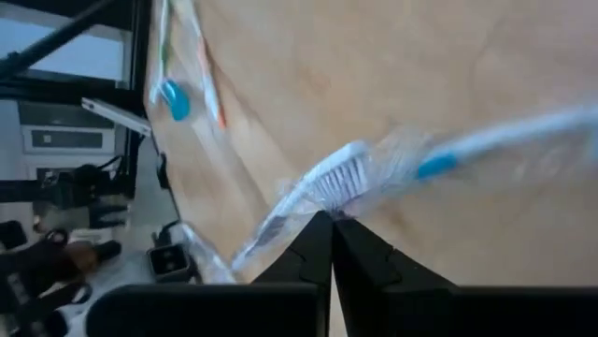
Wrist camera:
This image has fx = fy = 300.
farther object (point (210, 113) | point (345, 97)) ... point (210, 113)
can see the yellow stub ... no
handle (x, y) ... (505, 140)
